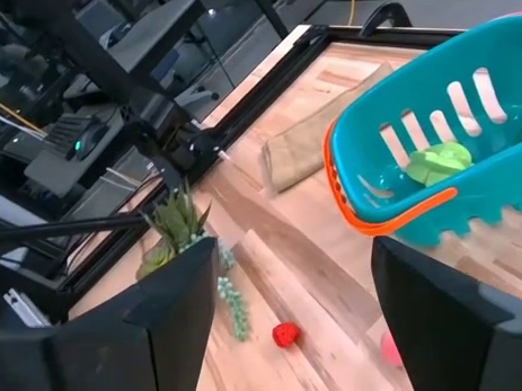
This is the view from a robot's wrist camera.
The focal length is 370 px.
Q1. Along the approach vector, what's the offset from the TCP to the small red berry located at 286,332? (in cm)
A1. Still 19.1cm.

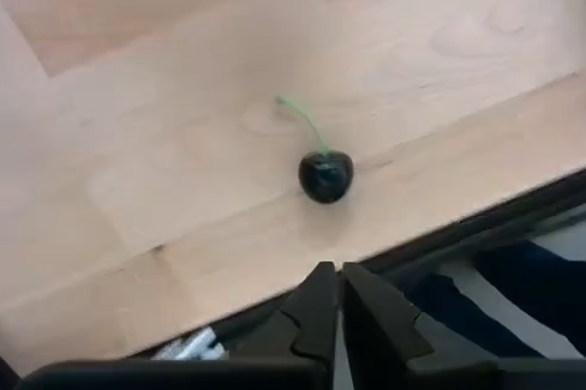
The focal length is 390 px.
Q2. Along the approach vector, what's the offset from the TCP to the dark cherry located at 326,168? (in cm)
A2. Still 8.0cm.

